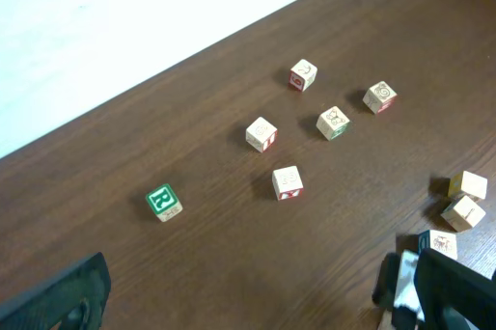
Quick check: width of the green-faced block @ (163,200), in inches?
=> 1.2 inches
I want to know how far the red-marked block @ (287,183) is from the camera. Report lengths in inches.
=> 15.3 inches
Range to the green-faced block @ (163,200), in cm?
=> 37.2 centimetres
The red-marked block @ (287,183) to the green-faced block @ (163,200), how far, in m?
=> 0.150 metres
